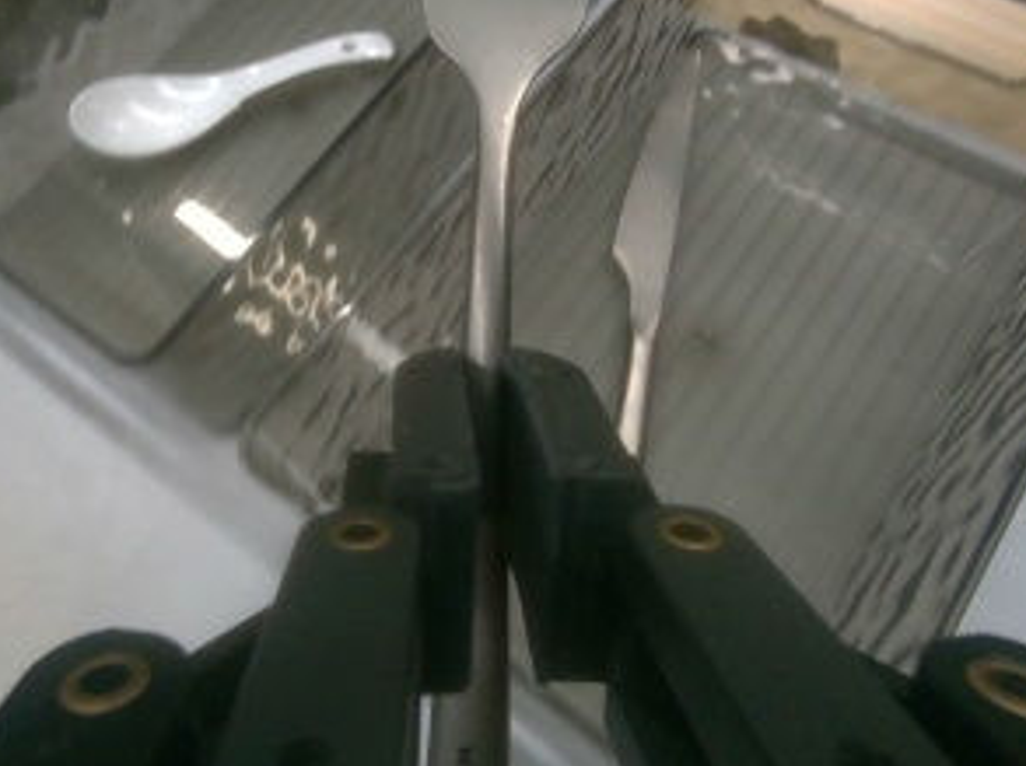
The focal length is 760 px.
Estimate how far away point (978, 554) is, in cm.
16.4
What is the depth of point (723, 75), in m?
0.308
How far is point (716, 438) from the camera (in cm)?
25.3
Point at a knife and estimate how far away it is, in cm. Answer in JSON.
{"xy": [653, 267], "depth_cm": 27.8}
